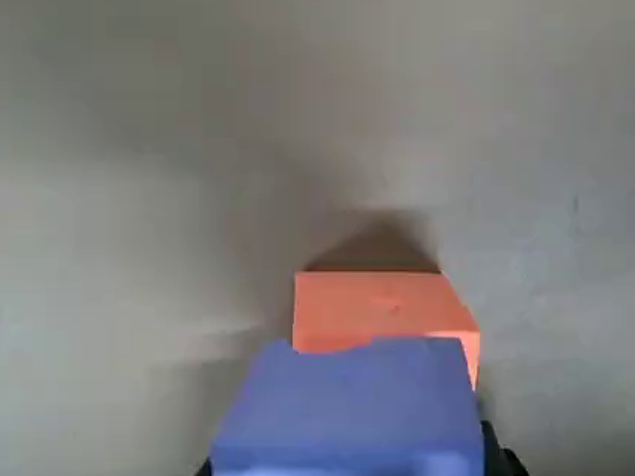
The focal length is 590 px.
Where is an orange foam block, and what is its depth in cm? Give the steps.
Pixel: (343, 308)
Edges: (294, 297), (478, 334)
Apparent span = sqrt((478 - 294)^2 + (334 - 297)^2) = 188 px
Real span: about 6.5 cm
Depth = focal length * real span / apparent span = 590 * 6.5 / 188 = 20.4 cm
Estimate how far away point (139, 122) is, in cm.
22.1
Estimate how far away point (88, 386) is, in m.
0.247
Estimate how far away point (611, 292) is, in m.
0.258
